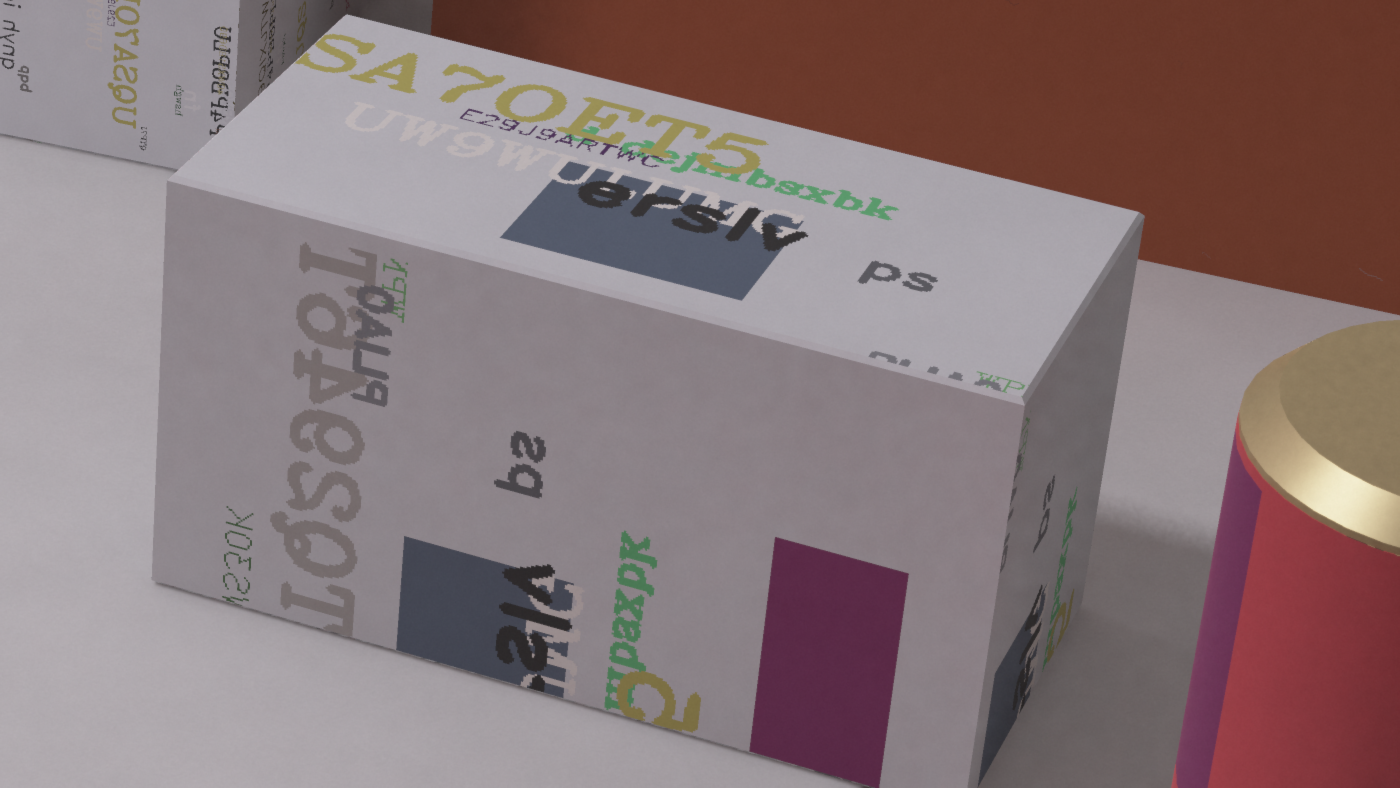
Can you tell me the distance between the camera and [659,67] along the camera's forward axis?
2.776ft

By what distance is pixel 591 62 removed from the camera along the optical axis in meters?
0.85

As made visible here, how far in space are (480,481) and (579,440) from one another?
0.063 ft

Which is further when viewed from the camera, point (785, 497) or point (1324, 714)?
point (785, 497)

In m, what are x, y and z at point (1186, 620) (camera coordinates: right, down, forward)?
(0.079, 0.037, 0.732)

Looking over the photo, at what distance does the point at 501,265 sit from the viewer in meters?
0.66

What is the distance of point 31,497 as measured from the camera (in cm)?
73.2

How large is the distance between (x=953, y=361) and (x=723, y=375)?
0.03 m

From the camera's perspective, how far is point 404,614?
0.70 m

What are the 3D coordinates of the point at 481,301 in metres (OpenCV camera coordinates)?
(-0.032, -0.014, 0.667)

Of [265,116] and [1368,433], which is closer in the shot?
[1368,433]

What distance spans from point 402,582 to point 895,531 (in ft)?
0.27

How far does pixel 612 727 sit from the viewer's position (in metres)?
0.69

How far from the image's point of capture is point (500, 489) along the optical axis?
26.82 inches

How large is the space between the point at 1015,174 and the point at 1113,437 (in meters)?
0.07

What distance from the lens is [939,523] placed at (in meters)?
0.66

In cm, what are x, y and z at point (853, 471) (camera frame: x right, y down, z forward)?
(2.2, 1.1, 65.8)

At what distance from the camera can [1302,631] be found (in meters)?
0.52

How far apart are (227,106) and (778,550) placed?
0.20m

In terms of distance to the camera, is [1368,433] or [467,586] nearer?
[1368,433]

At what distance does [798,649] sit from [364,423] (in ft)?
0.24
